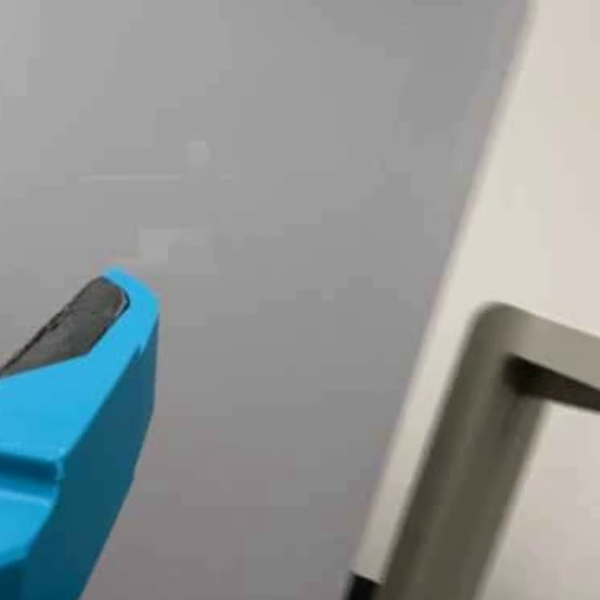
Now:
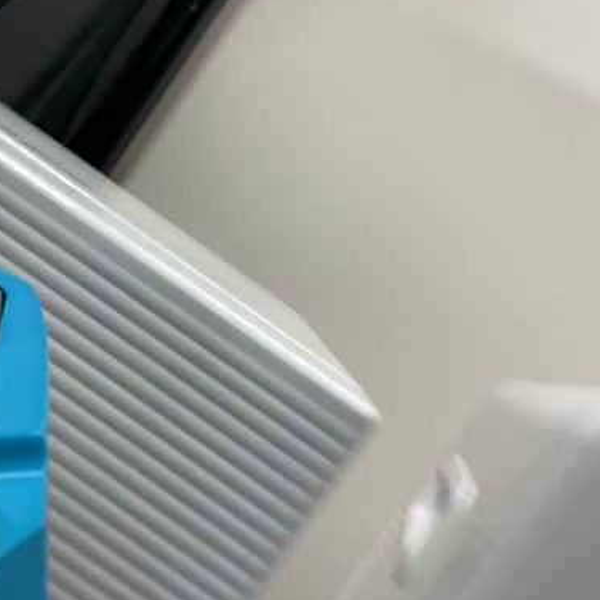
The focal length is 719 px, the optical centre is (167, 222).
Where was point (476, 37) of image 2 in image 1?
out of view
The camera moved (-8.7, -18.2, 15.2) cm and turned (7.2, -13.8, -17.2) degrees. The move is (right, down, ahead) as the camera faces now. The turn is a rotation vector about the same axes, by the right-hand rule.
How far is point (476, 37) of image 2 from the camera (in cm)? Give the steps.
Match in image 1: out of view, so can't triangulate
Depth by eye ≈ 80.1 cm
